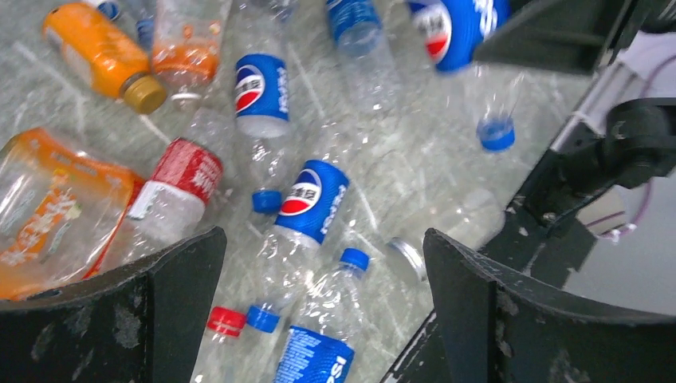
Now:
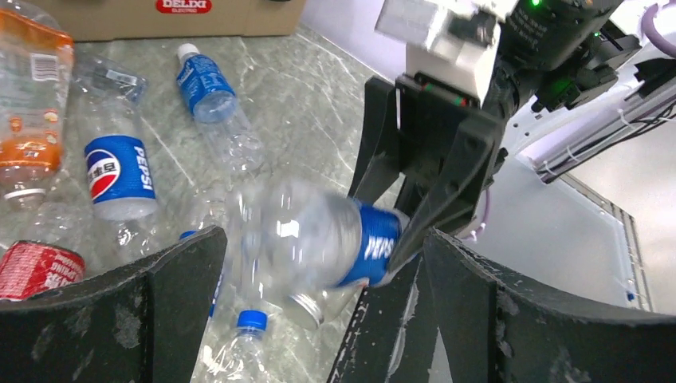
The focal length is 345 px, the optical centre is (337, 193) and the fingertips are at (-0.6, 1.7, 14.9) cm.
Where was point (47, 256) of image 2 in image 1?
[198, 155]
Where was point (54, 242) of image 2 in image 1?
[203, 144]
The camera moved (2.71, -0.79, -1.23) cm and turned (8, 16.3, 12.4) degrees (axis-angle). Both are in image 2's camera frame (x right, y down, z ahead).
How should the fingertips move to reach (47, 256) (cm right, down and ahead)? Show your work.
Same point in image 1: (198, 155)
Lens distortion: small, but the point shifts too little to triangulate reliably
Estimated depth ≈ 27.7 cm
Right of the camera ≈ -23.6 cm
Down from the camera ≈ 5.1 cm
From the fingertips = (right, down, depth) - fingertips = (-23.6, 5.1, 27.7) - (-0.6, 1.7, 14.9) = (-23.0, 3.4, 12.8) cm
Between the fingers? no
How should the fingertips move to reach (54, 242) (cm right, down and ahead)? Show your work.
Same point in image 1: (203, 144)
Lens distortion: small, but the point shifts too little to triangulate reliably
Estimated depth ≈ 28.5 cm
Right of the camera ≈ -23.7 cm
Down from the camera ≈ 4.1 cm
From the fingertips = (right, down, depth) - fingertips = (-23.7, 4.1, 28.5) - (-0.6, 1.7, 14.9) = (-23.1, 2.4, 13.6) cm
Between the fingers? no
